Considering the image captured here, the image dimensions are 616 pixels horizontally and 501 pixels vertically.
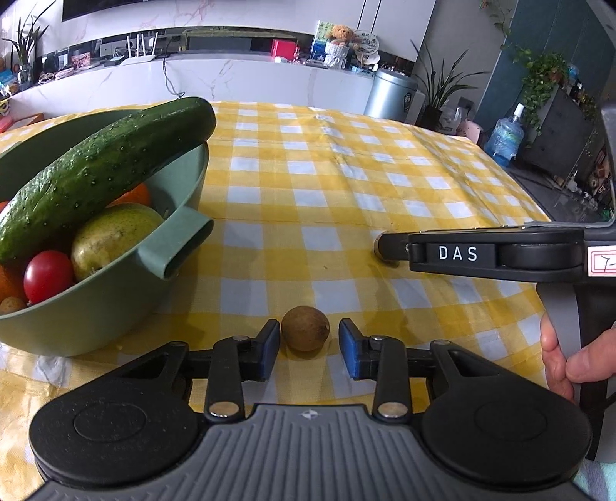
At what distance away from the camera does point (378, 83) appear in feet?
4.469

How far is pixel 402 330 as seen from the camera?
189 millimetres

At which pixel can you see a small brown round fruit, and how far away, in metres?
[305,328], 0.155 metres

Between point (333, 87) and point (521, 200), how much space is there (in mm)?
1420

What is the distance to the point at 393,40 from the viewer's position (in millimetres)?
1492

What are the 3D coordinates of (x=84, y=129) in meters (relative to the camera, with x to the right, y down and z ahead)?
(-0.189, -0.108, 0.169)

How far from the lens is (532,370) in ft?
0.586

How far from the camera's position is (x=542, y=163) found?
2.153 metres

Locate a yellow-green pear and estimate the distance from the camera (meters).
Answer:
(112,235), 0.115 meters

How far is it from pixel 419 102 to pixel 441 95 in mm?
242

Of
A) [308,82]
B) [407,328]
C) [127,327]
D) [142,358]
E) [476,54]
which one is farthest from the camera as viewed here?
[476,54]

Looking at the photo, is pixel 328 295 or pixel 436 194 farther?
pixel 436 194

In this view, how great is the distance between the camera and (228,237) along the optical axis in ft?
0.708

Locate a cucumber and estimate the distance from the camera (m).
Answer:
[100,174], 0.107 m

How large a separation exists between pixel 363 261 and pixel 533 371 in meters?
0.186

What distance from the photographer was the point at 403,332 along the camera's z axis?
0.188 meters

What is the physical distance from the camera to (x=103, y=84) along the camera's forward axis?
109.5 cm

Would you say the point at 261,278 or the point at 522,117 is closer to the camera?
the point at 261,278

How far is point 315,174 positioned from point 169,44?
5.734 ft

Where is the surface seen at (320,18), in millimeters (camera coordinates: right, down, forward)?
(74, -1484, 1329)

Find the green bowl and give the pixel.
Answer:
[96, 308]

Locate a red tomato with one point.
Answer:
[48,276]
